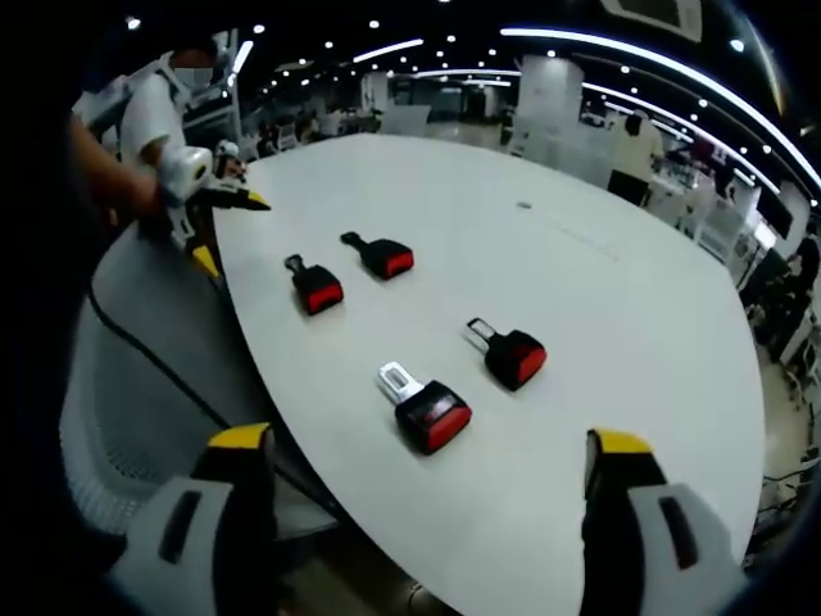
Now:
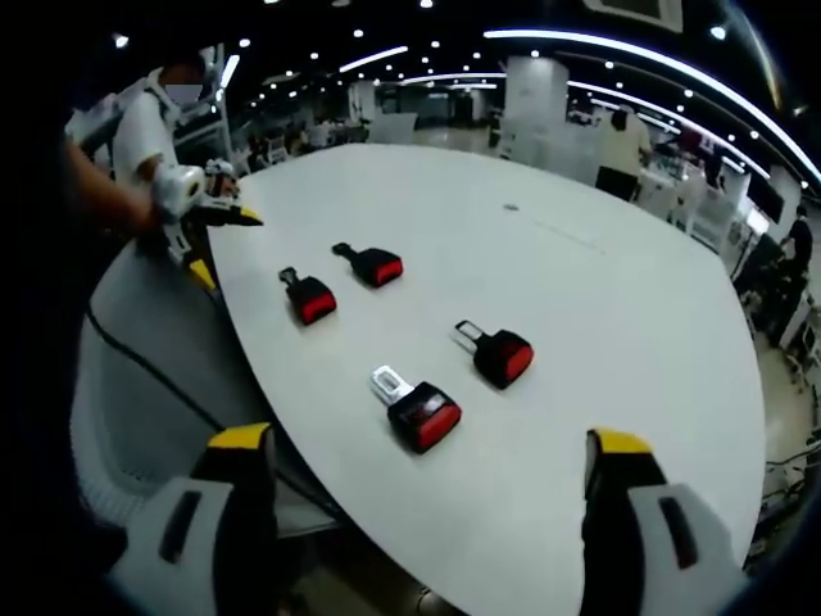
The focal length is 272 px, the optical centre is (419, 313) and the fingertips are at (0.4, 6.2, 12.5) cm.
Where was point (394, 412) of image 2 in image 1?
[402, 411]
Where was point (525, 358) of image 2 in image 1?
[537, 360]
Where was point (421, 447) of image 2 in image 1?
[429, 448]
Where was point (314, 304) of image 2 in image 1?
[321, 294]
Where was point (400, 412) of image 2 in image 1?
[409, 412]
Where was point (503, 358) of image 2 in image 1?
[516, 359]
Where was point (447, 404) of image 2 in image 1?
[457, 406]
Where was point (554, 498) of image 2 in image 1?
[558, 501]
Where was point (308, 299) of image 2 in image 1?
[314, 288]
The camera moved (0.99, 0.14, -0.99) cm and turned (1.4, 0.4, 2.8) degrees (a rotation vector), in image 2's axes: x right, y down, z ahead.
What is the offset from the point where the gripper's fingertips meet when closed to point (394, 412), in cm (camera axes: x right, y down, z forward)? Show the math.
Same point in image 1: (402, 411)
Lens distortion: too large to triangulate
Depth ≈ 21.3 cm
Right of the camera ≈ -2.0 cm
Down from the camera ≈ 8.2 cm
From the fingertips = (right, down, depth) - fingertips = (-2.0, 8.2, 21.3) - (0.4, 6.2, 12.5) = (-2.4, 2.0, 8.8) cm
Between the fingers? no
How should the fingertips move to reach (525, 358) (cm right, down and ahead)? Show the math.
Same point in image 1: (537, 360)
Lens distortion: too large to triangulate
Depth ≈ 25.2 cm
Right of the camera ≈ 10.5 cm
Down from the camera ≈ 4.5 cm
From the fingertips = (right, down, depth) - fingertips = (10.5, 4.5, 25.2) - (0.4, 6.2, 12.5) = (10.1, -1.7, 12.7) cm
Between the fingers? no
